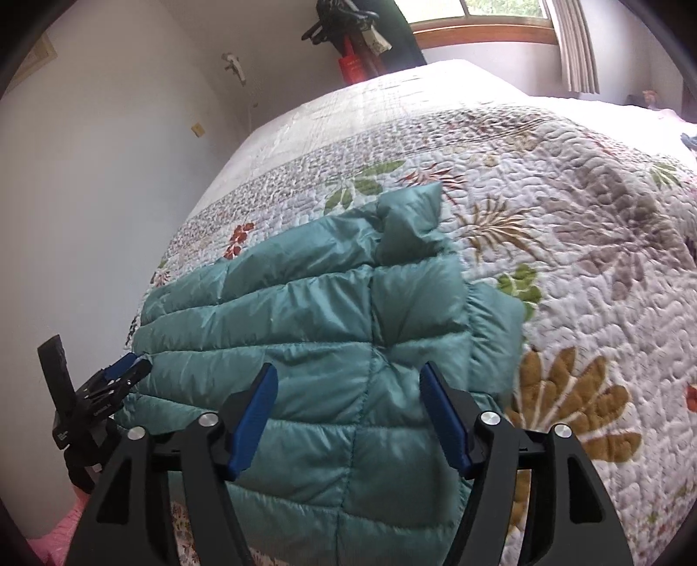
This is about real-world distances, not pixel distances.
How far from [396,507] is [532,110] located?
53.7 centimetres

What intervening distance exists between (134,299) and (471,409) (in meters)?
1.34

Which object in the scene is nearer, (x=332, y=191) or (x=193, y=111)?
(x=332, y=191)

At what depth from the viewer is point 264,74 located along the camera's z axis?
4.156ft

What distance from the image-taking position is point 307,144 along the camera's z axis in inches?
21.82

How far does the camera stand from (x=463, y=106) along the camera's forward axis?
40.4 centimetres

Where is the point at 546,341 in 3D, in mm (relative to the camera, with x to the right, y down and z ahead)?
(146, 35, 156)

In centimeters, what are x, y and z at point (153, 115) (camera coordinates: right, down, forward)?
(-114.1, -104.3, 96.5)

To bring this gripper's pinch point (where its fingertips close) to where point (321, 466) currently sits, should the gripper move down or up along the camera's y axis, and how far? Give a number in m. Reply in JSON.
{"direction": "down", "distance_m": 0.054}

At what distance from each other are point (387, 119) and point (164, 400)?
1.987 feet

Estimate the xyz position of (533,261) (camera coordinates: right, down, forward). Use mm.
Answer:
(161, -29, 192)

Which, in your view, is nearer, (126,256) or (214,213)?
(214,213)

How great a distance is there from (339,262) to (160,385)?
21.3cm

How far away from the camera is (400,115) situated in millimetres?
462

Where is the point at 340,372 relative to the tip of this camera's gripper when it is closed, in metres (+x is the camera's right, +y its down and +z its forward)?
(-0.006, 0.008, 0.016)

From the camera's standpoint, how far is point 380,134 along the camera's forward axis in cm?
43.4

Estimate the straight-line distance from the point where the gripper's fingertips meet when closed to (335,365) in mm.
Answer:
23

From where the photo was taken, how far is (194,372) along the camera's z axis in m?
0.19

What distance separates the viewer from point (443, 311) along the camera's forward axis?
141mm

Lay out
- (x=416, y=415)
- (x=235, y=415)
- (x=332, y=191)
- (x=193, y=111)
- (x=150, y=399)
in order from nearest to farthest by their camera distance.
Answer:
(x=235, y=415), (x=416, y=415), (x=150, y=399), (x=332, y=191), (x=193, y=111)

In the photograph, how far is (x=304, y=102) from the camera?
4.719 feet

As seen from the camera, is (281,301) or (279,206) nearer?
(281,301)

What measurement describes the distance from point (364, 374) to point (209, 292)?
20.7 cm

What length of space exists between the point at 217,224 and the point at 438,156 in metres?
0.45

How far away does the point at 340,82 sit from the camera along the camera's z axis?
1.30 meters

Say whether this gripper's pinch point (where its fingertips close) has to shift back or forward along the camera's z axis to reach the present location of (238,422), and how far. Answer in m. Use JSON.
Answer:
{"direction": "back", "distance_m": 0.056}

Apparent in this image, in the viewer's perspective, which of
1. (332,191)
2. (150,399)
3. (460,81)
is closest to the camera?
(150,399)
